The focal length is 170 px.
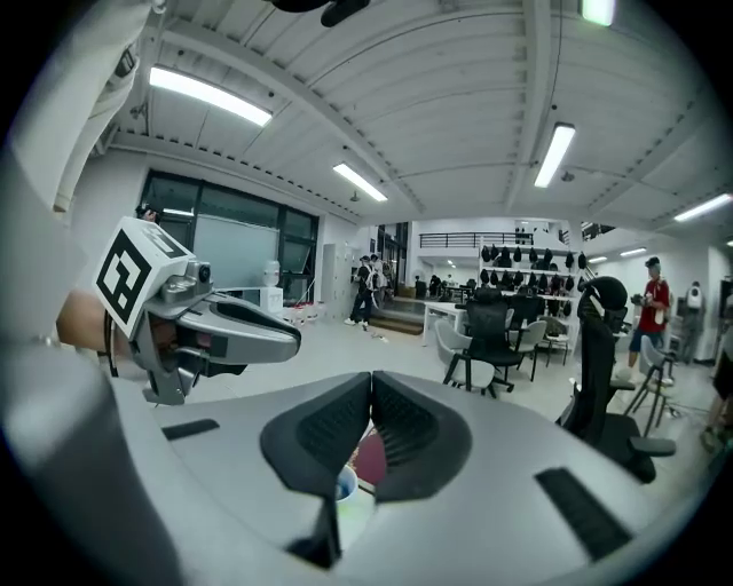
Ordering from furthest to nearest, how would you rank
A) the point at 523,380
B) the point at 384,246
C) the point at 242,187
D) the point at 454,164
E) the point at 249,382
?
the point at 384,246 → the point at 242,187 → the point at 454,164 → the point at 523,380 → the point at 249,382

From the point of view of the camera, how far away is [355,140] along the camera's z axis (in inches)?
64.51

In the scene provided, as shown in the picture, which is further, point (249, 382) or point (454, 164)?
point (454, 164)

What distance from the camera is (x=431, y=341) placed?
302.3 cm

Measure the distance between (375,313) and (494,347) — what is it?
119.63 inches

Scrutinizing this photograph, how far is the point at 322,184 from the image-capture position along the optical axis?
2.96 meters

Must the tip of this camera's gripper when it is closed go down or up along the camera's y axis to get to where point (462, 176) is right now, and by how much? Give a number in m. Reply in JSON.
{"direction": "up", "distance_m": 1.890}

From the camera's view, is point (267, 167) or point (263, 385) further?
point (267, 167)

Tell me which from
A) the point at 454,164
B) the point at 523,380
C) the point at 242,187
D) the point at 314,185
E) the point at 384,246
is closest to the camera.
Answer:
the point at 523,380

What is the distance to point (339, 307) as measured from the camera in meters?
3.88

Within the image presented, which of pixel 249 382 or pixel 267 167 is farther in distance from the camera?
pixel 267 167

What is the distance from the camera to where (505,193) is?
250.8 cm

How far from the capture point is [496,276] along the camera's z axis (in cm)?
260.7

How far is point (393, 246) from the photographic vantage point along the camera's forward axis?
16.184 feet

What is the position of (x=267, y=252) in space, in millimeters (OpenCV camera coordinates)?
(-2135, -733, 3087)

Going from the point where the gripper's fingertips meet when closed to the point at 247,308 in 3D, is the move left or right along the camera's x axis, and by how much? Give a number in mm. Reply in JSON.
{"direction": "left", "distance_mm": 122}

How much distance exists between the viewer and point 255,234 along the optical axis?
2840 millimetres

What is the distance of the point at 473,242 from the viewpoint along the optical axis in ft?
14.14

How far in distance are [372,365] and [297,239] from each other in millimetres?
3107

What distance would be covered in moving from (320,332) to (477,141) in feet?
12.46

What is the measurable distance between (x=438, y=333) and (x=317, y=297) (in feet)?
10.57

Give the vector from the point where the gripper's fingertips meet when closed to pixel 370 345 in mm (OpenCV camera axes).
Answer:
(-52, 867, 2624)

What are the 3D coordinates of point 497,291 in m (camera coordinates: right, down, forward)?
(1.516, 0.030, 1.854)

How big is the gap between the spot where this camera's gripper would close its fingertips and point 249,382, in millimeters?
2004

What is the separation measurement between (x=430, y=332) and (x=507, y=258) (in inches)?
75.89

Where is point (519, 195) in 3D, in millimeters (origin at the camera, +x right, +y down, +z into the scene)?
(2682, -1736, 2380)

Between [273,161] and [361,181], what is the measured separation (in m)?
1.48
